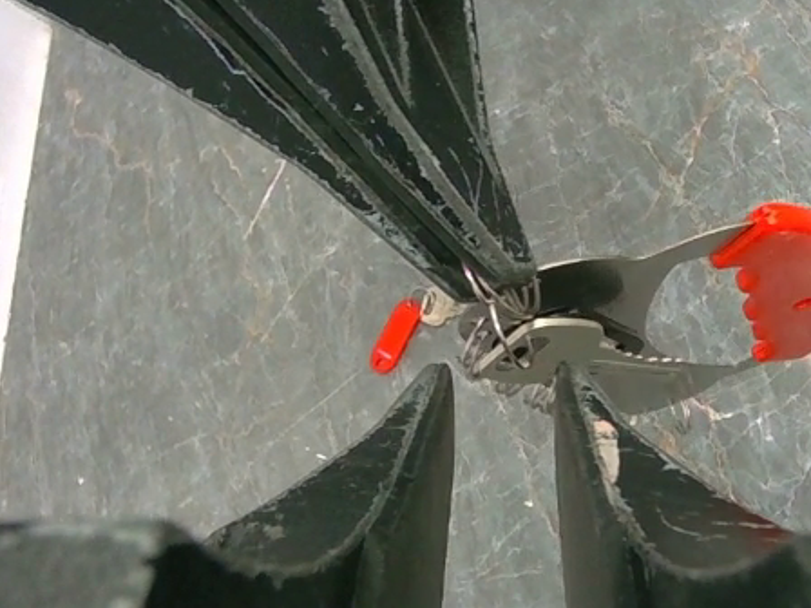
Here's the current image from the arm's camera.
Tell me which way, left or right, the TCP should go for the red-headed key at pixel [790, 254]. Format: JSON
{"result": "right"}
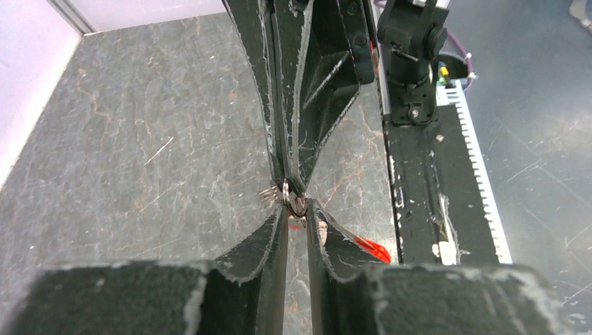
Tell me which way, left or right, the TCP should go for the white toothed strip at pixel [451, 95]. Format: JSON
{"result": "right"}
